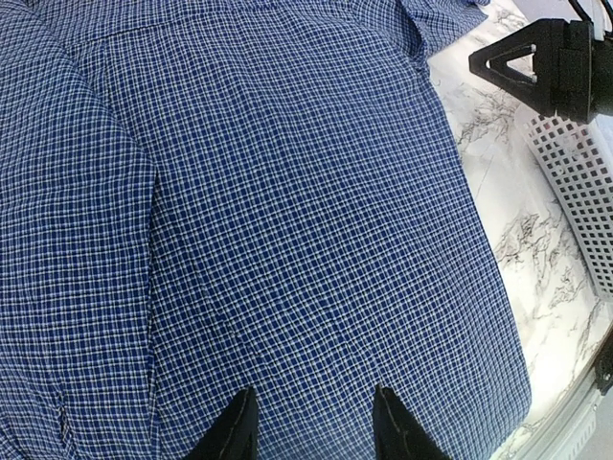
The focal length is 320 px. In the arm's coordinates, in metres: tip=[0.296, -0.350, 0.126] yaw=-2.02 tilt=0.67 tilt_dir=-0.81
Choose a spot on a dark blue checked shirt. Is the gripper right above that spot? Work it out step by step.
Dark blue checked shirt: at (237, 210)
Where the gripper would land: (268, 351)
Error right in the image ≈ -0.021 m
Error up in the image ≈ 0.093 m
Image right, in the arm's axes = (cos(yaw), sin(yaw)) = (cos(-2.02), sin(-2.02)) = (-0.434, -0.901)
Image up, in the arm's axes = (-sin(yaw), cos(yaw)) = (0.901, -0.434)
Move = error right × image right + error up × image up = -0.021 × (-0.434, -0.901) + 0.093 × (0.901, -0.434) = (0.093, -0.021) m
Target = tip + move = (0.296, -0.350) + (0.093, -0.021) = (0.389, -0.371) m
Length of the move = √(0.093² + (-0.021)²) = 0.095 m
Lined up (within 0.02 m)? 0.095 ≥ 0.02, so no
